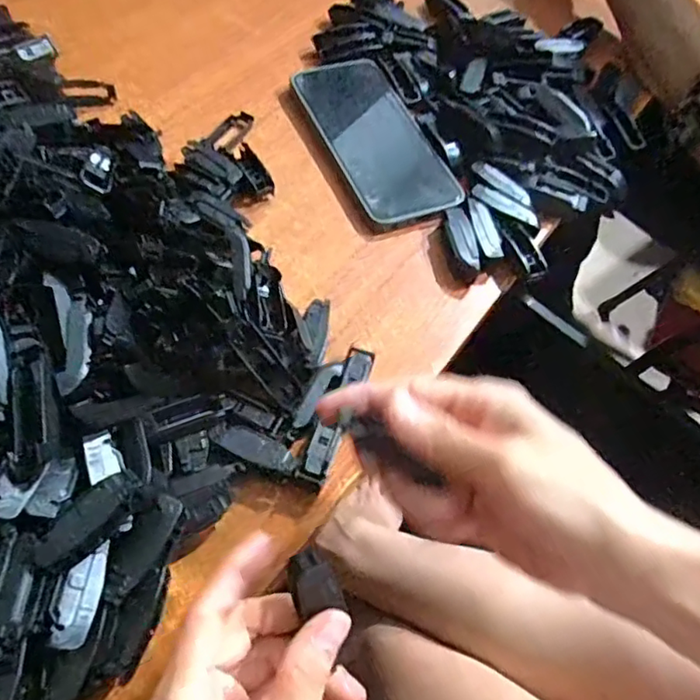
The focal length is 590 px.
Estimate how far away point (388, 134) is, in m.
0.446
